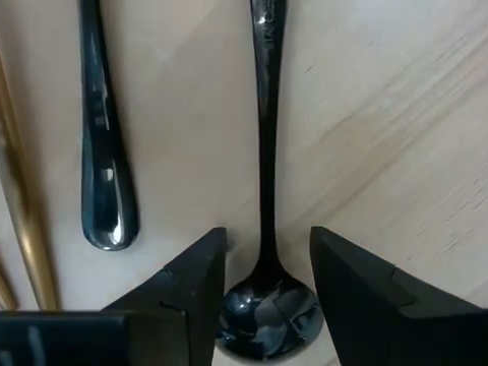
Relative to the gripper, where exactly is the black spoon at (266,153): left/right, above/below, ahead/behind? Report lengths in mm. left 2 millimeters, up 32 millimeters, back 6 millimeters
